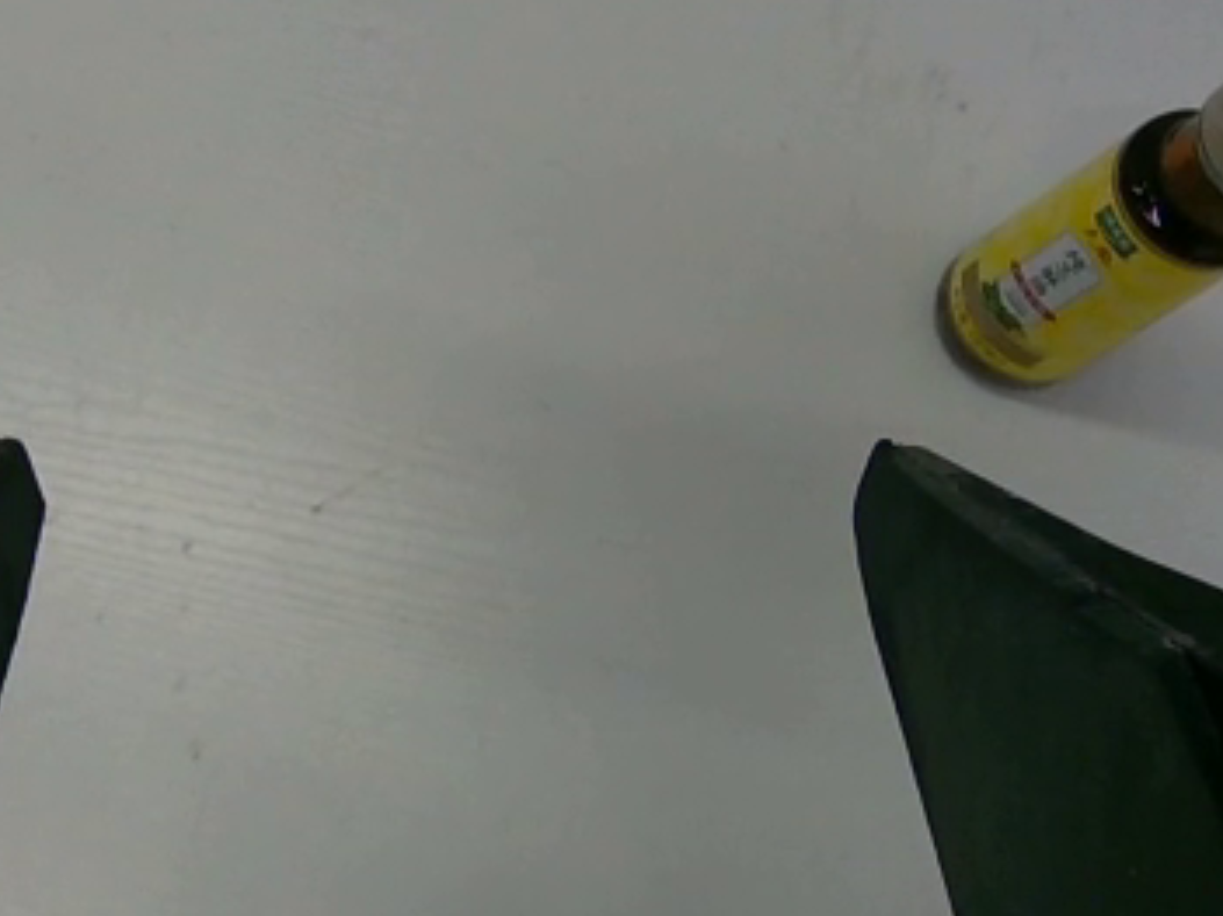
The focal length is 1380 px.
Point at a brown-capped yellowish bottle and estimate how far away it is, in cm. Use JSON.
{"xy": [1189, 196], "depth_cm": 27.9}
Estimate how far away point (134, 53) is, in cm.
40.4
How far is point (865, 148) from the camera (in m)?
0.40
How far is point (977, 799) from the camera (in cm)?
11.3
